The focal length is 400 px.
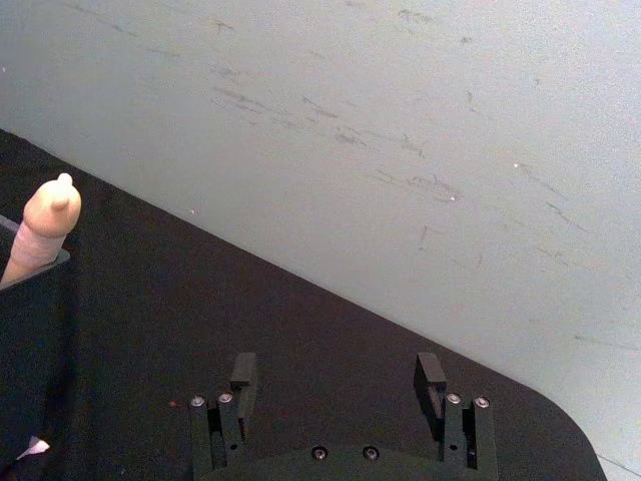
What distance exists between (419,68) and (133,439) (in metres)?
0.37

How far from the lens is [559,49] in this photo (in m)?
0.32

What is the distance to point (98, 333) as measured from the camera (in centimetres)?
31.0

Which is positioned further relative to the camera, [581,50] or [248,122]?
[248,122]

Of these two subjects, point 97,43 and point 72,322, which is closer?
point 72,322

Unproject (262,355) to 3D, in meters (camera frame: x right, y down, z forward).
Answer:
(-0.049, 0.100, 0.345)

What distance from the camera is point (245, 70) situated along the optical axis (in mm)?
396

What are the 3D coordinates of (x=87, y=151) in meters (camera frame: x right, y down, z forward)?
(-0.286, -0.110, 0.485)

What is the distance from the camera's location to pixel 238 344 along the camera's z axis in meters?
0.34

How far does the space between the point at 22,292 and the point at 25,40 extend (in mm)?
459

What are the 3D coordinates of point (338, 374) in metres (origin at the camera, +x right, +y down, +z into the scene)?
(0.018, 0.120, 0.355)

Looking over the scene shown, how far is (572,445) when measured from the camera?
0.38m

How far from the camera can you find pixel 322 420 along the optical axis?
12.47 inches

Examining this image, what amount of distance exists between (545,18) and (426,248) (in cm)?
21.9

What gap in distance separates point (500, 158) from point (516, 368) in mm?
227

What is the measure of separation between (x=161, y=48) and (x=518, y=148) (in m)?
0.37

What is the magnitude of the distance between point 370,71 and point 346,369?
275 mm

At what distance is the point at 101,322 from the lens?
0.32 meters

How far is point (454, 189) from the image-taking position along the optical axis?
378 mm

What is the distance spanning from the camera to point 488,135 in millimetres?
354
